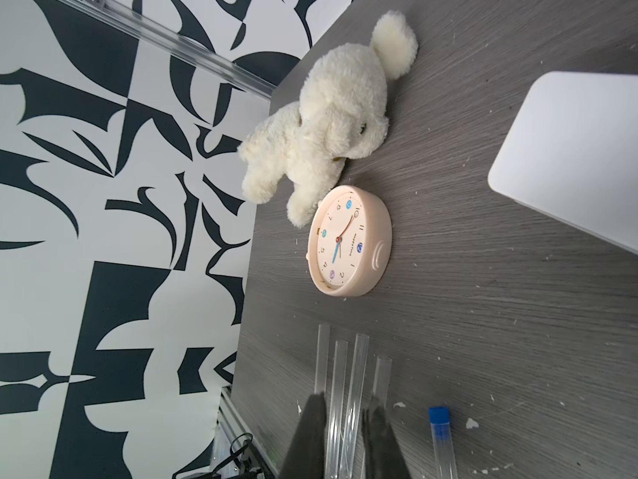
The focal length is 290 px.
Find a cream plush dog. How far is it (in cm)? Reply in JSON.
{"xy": [328, 127], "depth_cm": 30.0}
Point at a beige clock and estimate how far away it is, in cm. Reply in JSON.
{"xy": [348, 248], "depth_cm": 32.9}
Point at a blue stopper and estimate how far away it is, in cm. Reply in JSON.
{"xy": [438, 413], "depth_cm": 23.5}
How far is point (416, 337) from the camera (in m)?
0.281
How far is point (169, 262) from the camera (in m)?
0.648
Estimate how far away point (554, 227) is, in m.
0.201
